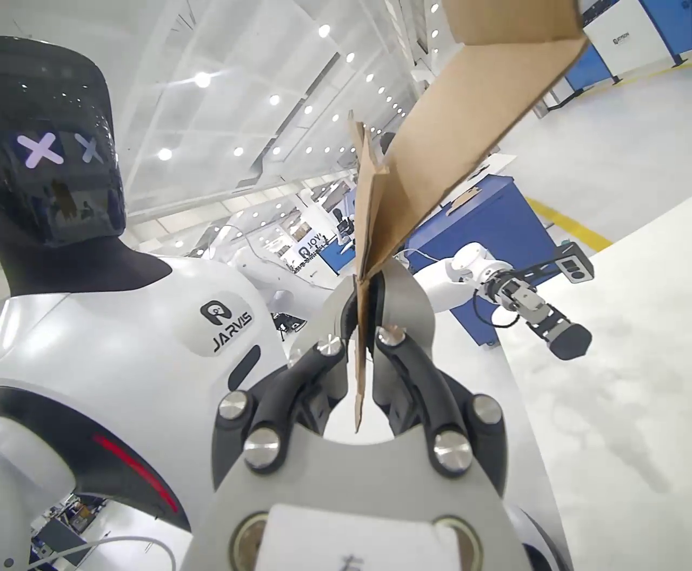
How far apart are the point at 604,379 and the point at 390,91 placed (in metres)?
7.629

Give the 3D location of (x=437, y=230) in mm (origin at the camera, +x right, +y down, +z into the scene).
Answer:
(461, -228, 1423)

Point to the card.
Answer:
[364, 227]

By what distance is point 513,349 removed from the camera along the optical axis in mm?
602

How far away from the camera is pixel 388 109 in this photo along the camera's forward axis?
6564mm

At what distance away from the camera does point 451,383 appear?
0.079 metres

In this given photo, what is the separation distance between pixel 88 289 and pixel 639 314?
838 millimetres

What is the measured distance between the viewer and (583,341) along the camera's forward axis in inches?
14.37

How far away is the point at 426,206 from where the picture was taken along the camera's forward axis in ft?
0.254

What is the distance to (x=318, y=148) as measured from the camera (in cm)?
643.0

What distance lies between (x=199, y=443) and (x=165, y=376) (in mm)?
74

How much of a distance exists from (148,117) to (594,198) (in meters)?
5.081

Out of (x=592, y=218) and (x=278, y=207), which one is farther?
(x=278, y=207)

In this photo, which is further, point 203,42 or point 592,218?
point 203,42

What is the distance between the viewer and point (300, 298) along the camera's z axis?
57.8 cm

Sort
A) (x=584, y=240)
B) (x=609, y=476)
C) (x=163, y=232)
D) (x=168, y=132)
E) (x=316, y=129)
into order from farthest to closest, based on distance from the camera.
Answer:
(x=316, y=129) → (x=163, y=232) → (x=168, y=132) → (x=584, y=240) → (x=609, y=476)

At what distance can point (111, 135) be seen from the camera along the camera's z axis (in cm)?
28.2

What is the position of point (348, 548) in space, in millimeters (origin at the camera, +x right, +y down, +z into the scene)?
(-1, 49, 42)
